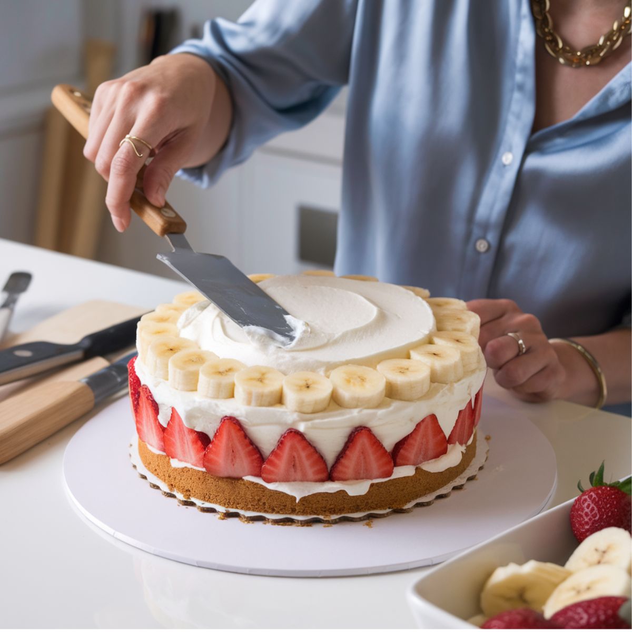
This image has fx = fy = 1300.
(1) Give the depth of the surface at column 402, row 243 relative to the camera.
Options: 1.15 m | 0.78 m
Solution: 1.15 m
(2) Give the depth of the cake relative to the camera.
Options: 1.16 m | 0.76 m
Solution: 0.76 m
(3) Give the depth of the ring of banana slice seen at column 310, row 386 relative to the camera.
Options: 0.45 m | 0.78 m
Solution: 0.78 m
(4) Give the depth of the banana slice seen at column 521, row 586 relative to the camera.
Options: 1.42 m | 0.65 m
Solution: 0.65 m
